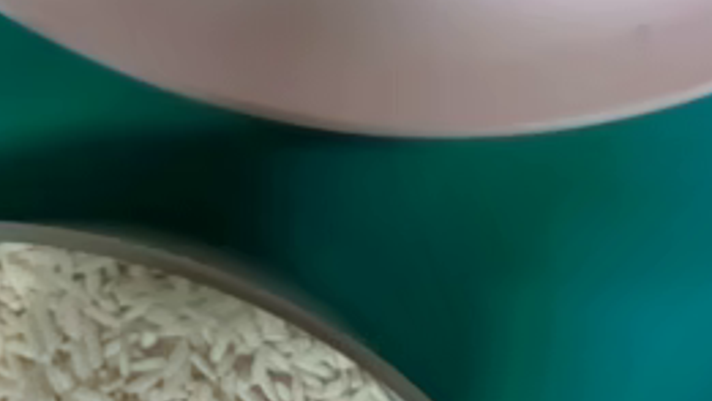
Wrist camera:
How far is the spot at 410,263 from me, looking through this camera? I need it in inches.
5 inches
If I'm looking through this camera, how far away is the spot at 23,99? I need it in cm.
13 centimetres
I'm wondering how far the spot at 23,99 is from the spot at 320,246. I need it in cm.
5 centimetres
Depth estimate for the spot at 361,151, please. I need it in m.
0.13 metres
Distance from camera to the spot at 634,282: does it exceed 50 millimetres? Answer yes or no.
yes
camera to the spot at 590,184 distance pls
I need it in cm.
13 centimetres
